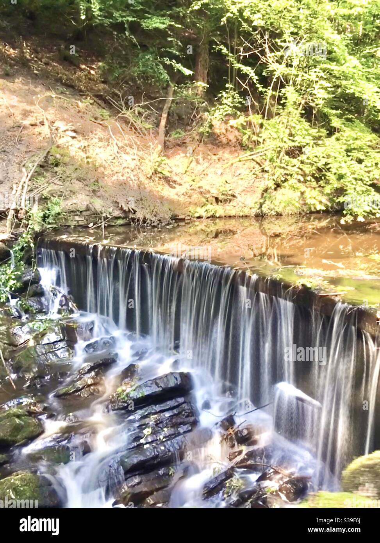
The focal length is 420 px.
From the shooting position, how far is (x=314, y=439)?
536cm

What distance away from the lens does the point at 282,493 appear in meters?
4.66

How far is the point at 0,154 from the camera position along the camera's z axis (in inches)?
407

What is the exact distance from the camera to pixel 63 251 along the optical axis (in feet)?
28.5

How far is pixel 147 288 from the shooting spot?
788 cm

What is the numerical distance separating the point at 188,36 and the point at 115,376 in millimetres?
11875

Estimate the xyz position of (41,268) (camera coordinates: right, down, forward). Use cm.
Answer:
(-316, -7, 891)

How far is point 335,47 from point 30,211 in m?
8.52

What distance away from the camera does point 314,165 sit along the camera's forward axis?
10891 millimetres

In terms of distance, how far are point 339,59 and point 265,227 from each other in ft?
15.9

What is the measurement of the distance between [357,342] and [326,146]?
23.9 ft

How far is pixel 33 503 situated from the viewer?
4668mm

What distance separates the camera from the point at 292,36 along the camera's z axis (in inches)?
441

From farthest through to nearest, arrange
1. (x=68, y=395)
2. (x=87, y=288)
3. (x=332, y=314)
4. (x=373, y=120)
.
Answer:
(x=373, y=120)
(x=87, y=288)
(x=68, y=395)
(x=332, y=314)

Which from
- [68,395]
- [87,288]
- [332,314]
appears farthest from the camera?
[87,288]

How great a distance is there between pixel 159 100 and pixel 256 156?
3.94 metres

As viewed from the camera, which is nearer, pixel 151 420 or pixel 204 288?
pixel 151 420

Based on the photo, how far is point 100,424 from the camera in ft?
19.4

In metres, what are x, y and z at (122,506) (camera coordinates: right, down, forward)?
(-0.79, 2.74, 4.88)

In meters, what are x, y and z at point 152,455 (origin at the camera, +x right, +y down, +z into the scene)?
(-0.48, 2.34, 5.31)

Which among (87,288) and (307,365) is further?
(87,288)

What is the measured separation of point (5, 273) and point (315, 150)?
7.95 m

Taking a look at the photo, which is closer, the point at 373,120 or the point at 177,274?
the point at 177,274
